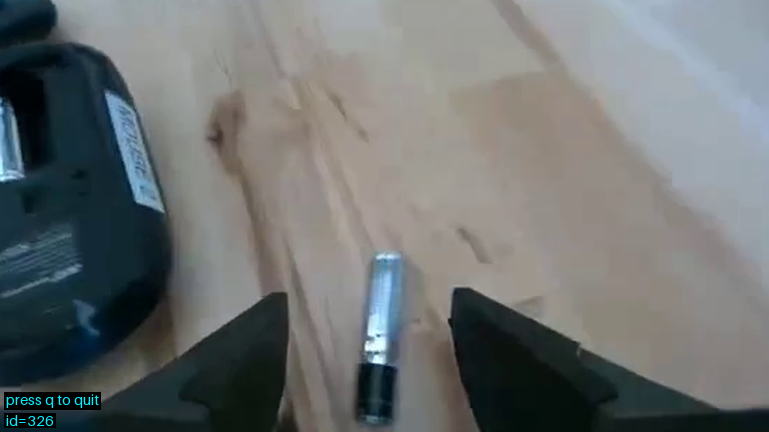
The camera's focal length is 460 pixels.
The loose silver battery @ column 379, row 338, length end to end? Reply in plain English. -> The actual length of the loose silver battery @ column 379, row 338 is close to 1.9 in.
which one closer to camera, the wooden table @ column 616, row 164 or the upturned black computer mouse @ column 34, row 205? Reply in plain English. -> In the comparison between the wooden table @ column 616, row 164 and the upturned black computer mouse @ column 34, row 205, the closer to the camera is the upturned black computer mouse.
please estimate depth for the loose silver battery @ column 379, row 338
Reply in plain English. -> In camera coordinates, the loose silver battery @ column 379, row 338 has a depth of 4.7 in.
